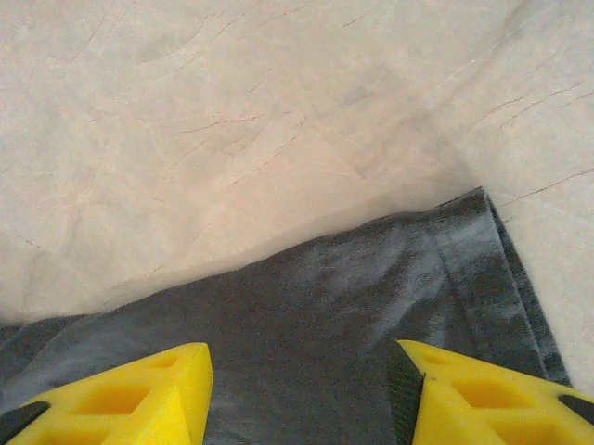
Operator: What is the depth value of the spot at pixel (x=167, y=292)?
Options: 22.8 cm | 39.4 cm | 68.2 cm
Robot: 22.8 cm
Operator: Which is further off, the spot at pixel (x=250, y=233) or the spot at pixel (x=36, y=83)?
Options: the spot at pixel (x=36, y=83) | the spot at pixel (x=250, y=233)
Robot: the spot at pixel (x=36, y=83)
Operator: Please tell me the depth of the spot at pixel (x=290, y=99) as seen from the camera.
Options: 37.4 cm | 25.8 cm | 17.8 cm | 12.3 cm
Robot: 17.8 cm
Operator: Along the viewing direction, how far away is the spot at pixel (x=225, y=286)?
Options: 6.4 cm | 21.1 cm | 3.5 cm | 11.6 cm
Robot: 21.1 cm
Operator: Need to know the nearer one: the spot at pixel (x=548, y=343) or the spot at pixel (x=149, y=277).
Options: the spot at pixel (x=548, y=343) | the spot at pixel (x=149, y=277)
Robot: the spot at pixel (x=548, y=343)
Operator: Give an estimate of the distance between the spot at pixel (x=548, y=343) and the spot at pixel (x=225, y=286).
Options: 15.8 cm | 7.3 cm
Robot: 15.8 cm
